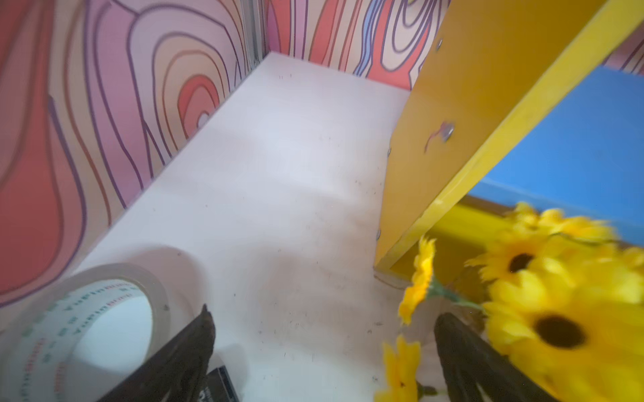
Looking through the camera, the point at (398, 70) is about 44 cm away.
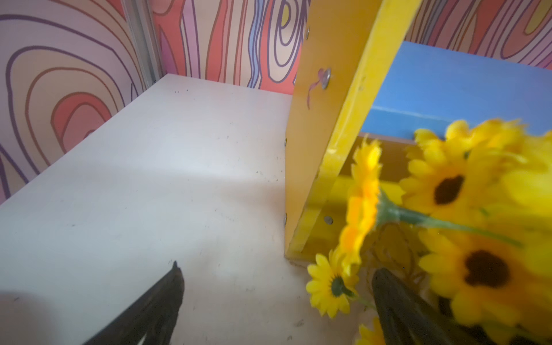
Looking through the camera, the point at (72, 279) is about 14 cm away.
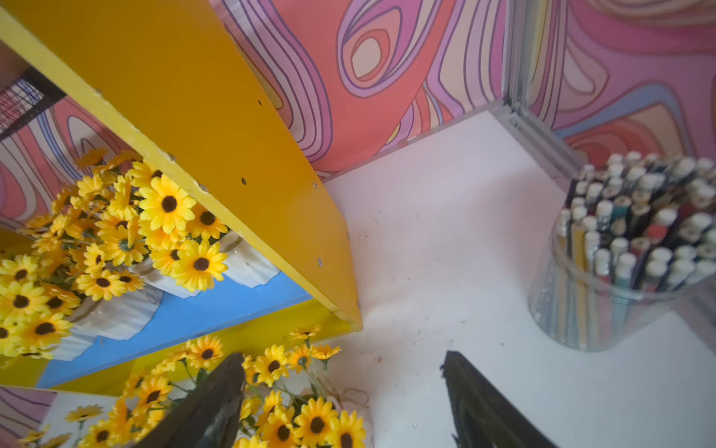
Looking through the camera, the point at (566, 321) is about 24 cm away.
